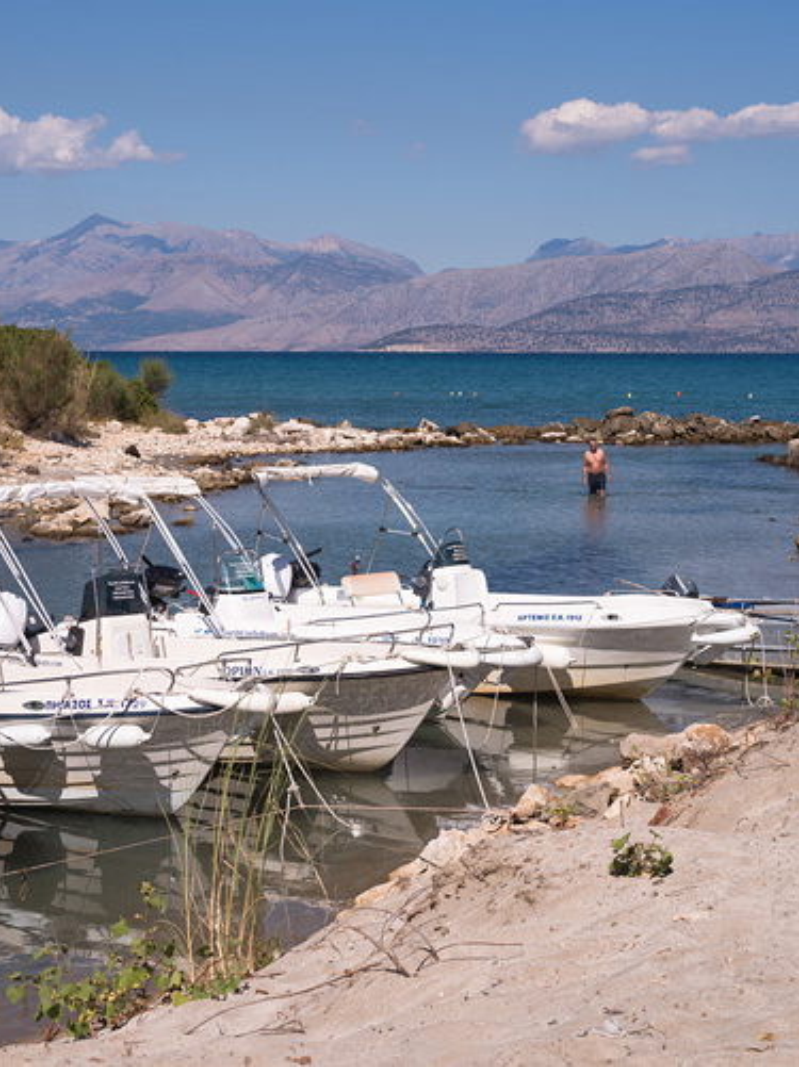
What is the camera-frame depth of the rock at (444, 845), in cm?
972.7
